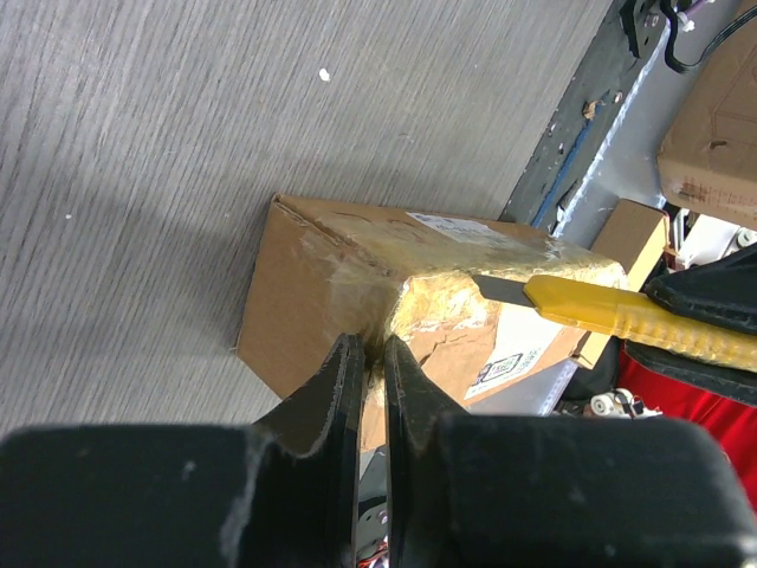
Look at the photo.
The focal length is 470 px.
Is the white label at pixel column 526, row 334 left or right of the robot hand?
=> Right.
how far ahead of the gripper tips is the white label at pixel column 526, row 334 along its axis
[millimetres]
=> Around 44 millimetres.
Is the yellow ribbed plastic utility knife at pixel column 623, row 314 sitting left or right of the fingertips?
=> Right.
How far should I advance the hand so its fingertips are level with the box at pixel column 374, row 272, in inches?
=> Around 0.4 inches.
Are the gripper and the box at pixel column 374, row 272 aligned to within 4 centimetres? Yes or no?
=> Yes.
